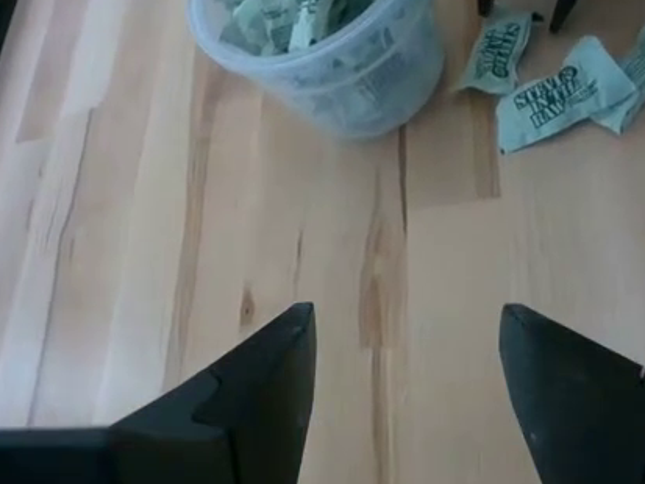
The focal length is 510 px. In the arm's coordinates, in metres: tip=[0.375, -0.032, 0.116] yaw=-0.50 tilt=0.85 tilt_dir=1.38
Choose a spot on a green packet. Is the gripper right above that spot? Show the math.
Green packet: at (555, 100)
Spot straight below the gripper: (480, 398)
Offset right in the picture ~ 0.048 m
Offset up in the picture ~ 0.119 m
Picture right, in the arm's axes = (cos(yaw), sin(yaw)) = (cos(-0.50), sin(-0.50)) = (0.878, -0.479)
Picture up, in the arm's axes = (-sin(yaw), cos(yaw)) = (0.479, 0.878)
Move = offset right * picture right + offset up * picture up = 0.048 * (0.878, -0.479) + 0.119 * (0.479, 0.878) = (0.099, 0.081) m
New position = tip + move = (0.375, -0.032) + (0.099, 0.081) = (0.474, 0.049) m
Length of the move = sqrt(0.099**2 + 0.081**2) = 0.128 m
Lined up (within 0.02 m)? 0.128 >= 0.02, so no
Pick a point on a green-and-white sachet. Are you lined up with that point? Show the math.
Green-and-white sachet: at (489, 74)
Spot straight below the gripper: (480, 398)
Offset right in the picture ~ 0.022 m
Offset up in the picture ~ 0.143 m
Picture right, in the arm's axes = (cos(yaw), sin(yaw)) = (cos(-0.50), sin(-0.50)) = (0.878, -0.479)
Picture up, in the arm's axes = (-sin(yaw), cos(yaw)) = (0.479, 0.878)
Move = offset right * picture right + offset up * picture up = 0.022 * (0.878, -0.479) + 0.143 * (0.479, 0.878) = (0.088, 0.115) m
New position = tip + move = (0.375, -0.032) + (0.088, 0.115) = (0.463, 0.083) m
Length of the move = sqrt(0.088**2 + 0.115**2) = 0.145 m
Lined up (within 0.02 m)? 0.145 >= 0.02, so no
